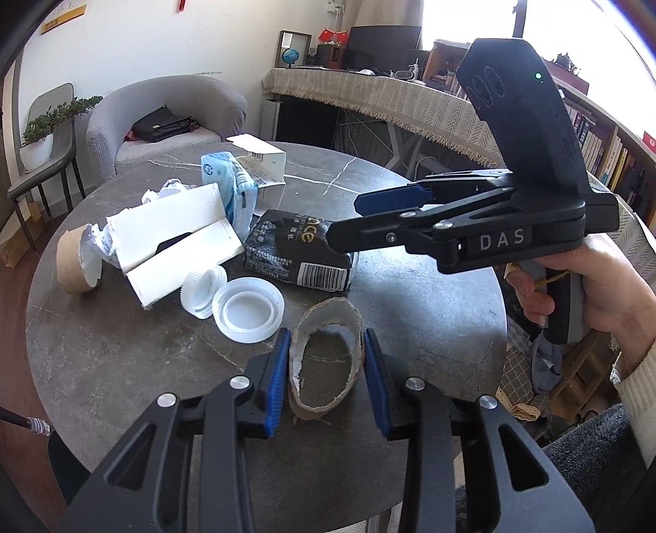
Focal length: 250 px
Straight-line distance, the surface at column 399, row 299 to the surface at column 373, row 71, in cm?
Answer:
Around 127.0 cm.
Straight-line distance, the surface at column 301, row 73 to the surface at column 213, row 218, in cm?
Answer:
Around 140.7 cm.
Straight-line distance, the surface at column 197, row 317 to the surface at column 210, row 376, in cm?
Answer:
Around 3.8 cm.
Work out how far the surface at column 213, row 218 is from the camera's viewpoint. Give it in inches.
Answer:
About 5.7 in.
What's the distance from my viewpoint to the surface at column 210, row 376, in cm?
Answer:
10.9 cm or so.
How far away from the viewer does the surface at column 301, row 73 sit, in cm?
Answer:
Somewhere near 107.0 cm.
